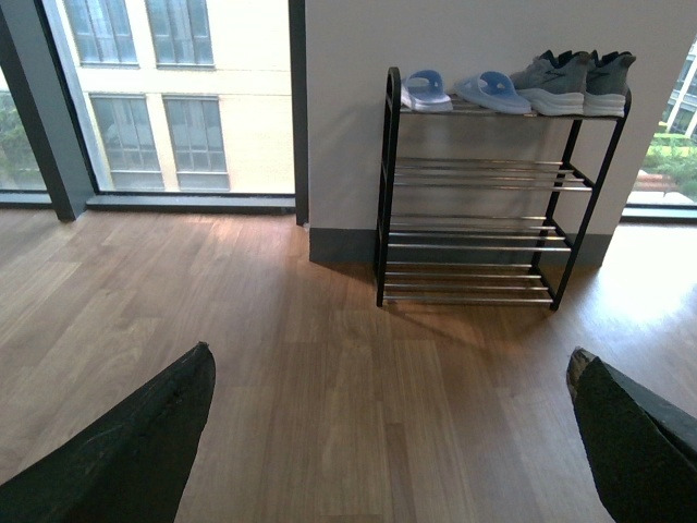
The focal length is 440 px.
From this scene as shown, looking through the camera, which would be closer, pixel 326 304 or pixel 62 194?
pixel 326 304

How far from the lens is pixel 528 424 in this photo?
85.5cm

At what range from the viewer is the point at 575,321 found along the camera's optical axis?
111.9 centimetres

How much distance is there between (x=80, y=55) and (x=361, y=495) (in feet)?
5.27

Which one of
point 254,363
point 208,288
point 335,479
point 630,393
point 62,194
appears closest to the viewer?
point 630,393

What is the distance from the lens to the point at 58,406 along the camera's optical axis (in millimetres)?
928

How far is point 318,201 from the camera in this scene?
1.23 metres

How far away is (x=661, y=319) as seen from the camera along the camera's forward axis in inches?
44.61

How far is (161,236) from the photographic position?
149.8 centimetres

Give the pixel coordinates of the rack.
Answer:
(479, 234)

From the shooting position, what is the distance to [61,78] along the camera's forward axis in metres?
1.43

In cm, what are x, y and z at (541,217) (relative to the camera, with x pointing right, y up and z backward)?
(55.6, 14.2, -124.3)

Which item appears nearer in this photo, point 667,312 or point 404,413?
point 404,413

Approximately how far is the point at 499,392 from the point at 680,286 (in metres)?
0.77

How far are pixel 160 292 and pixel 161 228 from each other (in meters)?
0.41

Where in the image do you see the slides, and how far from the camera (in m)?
(460, 92), 0.958 m

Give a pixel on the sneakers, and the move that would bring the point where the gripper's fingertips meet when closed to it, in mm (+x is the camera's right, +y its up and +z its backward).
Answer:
(574, 82), offset (448, 394, -767)

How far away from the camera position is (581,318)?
1.13m

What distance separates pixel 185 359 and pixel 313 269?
123.2cm

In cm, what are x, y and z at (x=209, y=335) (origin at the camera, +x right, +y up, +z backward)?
(-34.4, -17.0, -108.0)
